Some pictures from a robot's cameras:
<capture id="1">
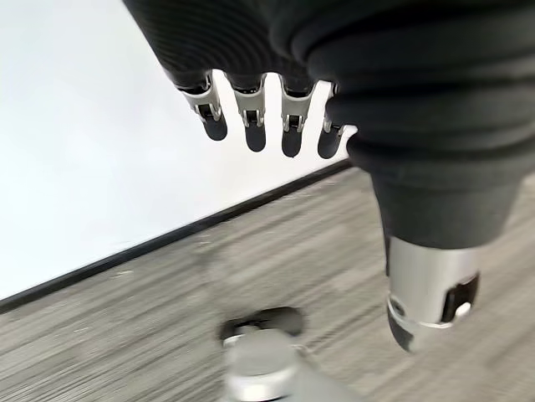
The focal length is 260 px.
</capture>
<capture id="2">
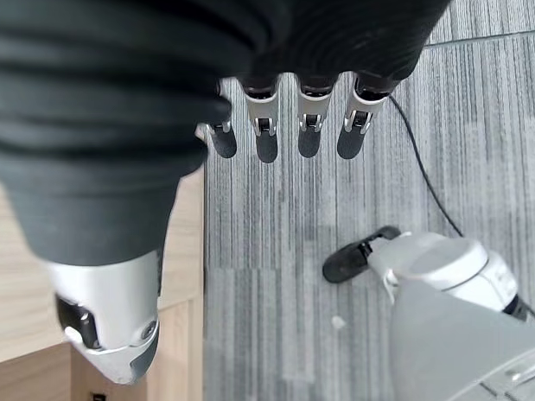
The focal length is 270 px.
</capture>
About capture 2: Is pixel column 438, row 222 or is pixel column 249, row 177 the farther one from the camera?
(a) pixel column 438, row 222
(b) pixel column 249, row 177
(b)
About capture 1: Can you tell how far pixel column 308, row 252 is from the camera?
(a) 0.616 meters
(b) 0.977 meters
(a)
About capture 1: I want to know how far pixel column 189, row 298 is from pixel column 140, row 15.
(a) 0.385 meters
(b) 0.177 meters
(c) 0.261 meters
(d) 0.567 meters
(d)
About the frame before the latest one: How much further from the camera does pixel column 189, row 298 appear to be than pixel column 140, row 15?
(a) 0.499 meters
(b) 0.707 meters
(a)
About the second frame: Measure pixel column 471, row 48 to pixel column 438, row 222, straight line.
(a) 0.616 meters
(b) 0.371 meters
(b)
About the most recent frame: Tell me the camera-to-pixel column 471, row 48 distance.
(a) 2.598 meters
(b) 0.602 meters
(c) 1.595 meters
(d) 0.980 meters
(b)
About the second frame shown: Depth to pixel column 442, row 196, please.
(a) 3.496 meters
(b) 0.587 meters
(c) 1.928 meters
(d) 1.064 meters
(b)
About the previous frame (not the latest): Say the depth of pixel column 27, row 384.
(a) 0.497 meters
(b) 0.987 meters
(a)
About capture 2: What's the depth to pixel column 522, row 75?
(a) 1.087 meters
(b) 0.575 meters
(b)
